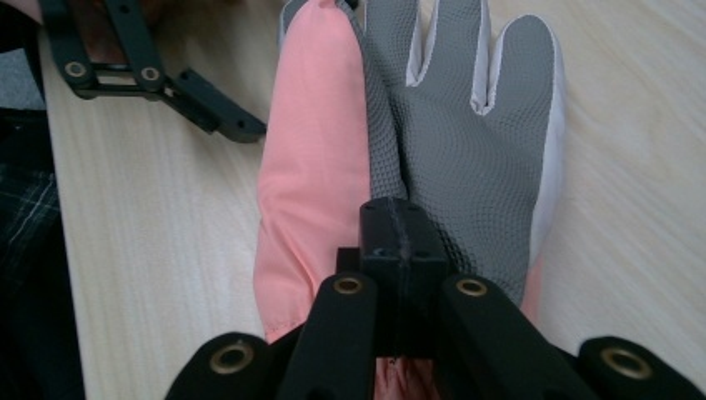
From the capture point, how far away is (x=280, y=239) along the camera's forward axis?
113mm

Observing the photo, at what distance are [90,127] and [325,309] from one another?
0.196 meters

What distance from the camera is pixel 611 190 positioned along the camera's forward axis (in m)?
0.137

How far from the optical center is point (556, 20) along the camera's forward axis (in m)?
0.171

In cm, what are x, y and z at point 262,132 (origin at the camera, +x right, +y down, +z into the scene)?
(-3.8, -2.8, 15.3)

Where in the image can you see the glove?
[467, 142]

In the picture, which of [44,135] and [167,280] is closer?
[167,280]

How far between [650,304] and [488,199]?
2.94 inches

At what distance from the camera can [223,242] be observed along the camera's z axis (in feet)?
0.503

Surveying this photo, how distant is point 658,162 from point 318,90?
133 millimetres

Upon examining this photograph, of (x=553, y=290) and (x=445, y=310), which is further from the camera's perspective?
(x=553, y=290)

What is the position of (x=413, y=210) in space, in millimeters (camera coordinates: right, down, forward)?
(17, 3, 98)

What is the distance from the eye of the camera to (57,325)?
0.750ft

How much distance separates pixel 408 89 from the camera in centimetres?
14.3

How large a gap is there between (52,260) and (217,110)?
195mm

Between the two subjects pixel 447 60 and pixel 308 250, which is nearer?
pixel 308 250

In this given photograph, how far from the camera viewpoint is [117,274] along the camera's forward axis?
0.511ft

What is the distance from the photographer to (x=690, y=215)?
0.130m
